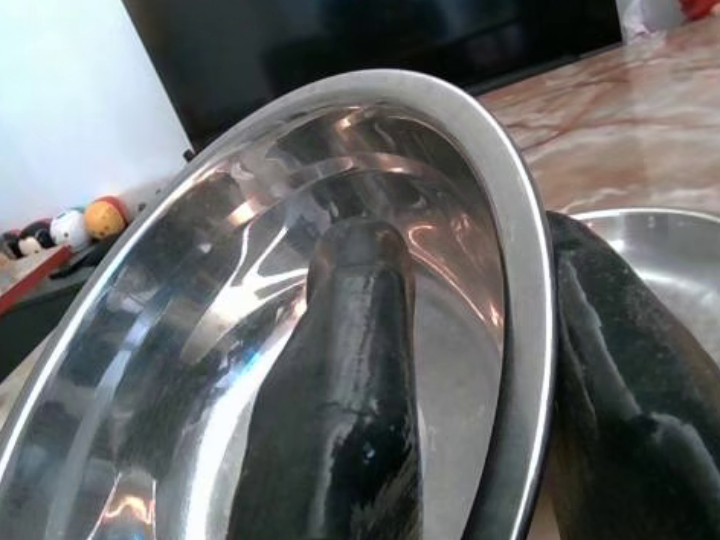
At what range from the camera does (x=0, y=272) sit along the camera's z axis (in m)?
1.04

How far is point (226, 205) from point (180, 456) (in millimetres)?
69

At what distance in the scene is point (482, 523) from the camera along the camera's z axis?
6.1 centimetres

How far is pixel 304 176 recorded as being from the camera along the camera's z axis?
15.9cm

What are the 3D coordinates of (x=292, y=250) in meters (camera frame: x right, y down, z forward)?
(-0.018, -0.005, 0.170)

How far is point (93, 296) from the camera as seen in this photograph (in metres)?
0.17

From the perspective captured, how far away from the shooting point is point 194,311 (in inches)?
7.03

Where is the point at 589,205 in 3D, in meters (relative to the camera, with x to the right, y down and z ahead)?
(0.165, -0.047, 0.434)

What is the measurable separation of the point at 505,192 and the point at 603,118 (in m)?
0.58

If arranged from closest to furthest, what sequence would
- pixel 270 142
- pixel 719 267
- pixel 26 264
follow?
1. pixel 270 142
2. pixel 719 267
3. pixel 26 264

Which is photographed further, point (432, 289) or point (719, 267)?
point (719, 267)

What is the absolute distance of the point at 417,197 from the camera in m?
0.13

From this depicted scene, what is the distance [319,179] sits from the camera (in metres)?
0.16

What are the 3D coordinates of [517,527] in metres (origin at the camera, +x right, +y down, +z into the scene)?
(0.015, 0.025, 0.059)

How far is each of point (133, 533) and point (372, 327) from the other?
0.399ft

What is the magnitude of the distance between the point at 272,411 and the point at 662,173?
44.6 cm

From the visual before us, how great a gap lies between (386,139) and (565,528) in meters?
0.09

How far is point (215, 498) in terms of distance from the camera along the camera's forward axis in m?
0.16

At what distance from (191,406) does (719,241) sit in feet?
0.80

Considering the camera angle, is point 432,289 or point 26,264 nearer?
point 432,289

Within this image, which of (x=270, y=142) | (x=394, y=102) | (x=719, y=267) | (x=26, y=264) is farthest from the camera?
(x=26, y=264)

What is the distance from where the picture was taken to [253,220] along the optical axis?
17.1cm

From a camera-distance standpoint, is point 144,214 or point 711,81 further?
point 711,81
